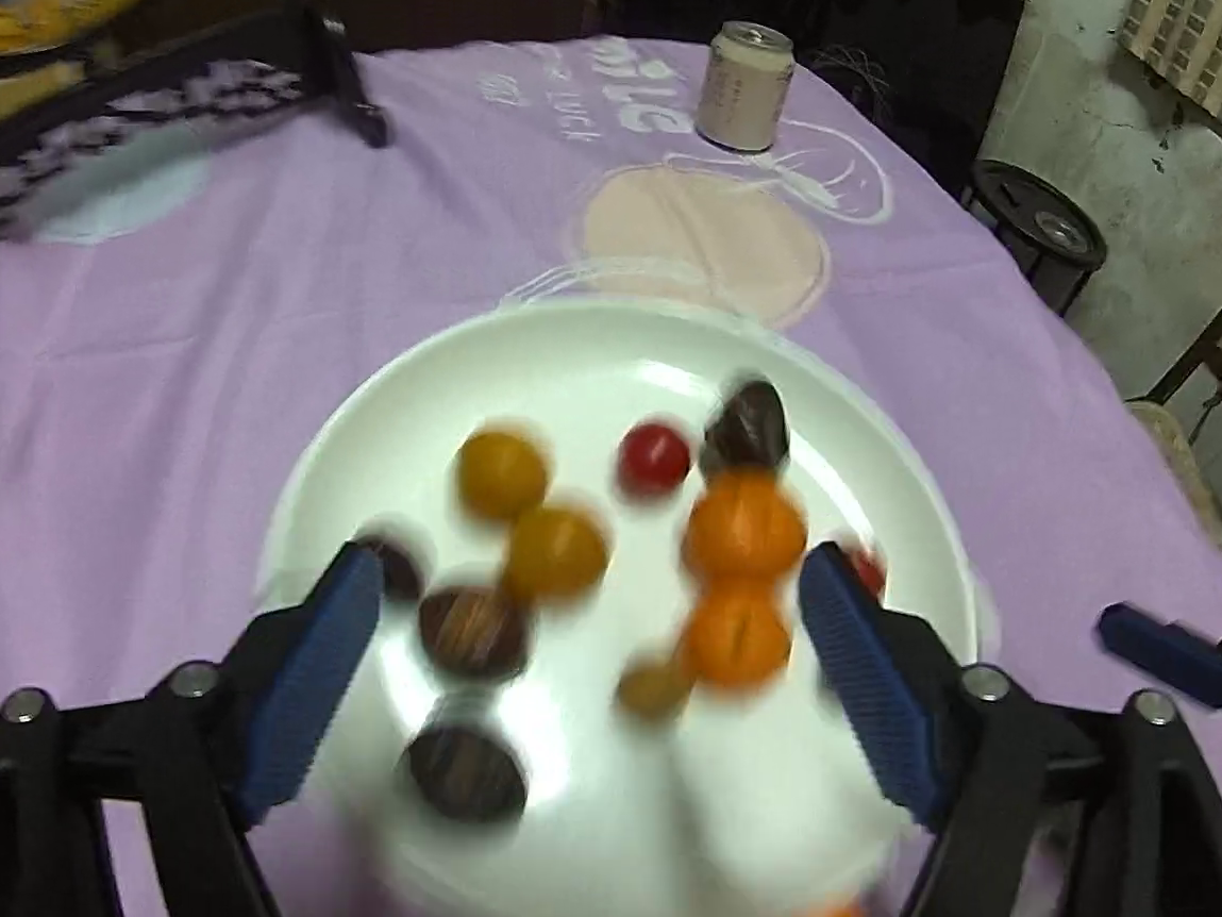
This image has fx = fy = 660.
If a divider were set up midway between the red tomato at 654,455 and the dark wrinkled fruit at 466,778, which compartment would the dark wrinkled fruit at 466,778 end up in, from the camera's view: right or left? Left
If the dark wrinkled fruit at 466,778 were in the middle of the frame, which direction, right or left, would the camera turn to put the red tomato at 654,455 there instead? Right
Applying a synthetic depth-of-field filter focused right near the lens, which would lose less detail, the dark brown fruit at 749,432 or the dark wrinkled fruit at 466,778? The dark wrinkled fruit
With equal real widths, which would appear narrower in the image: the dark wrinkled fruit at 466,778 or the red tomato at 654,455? The red tomato
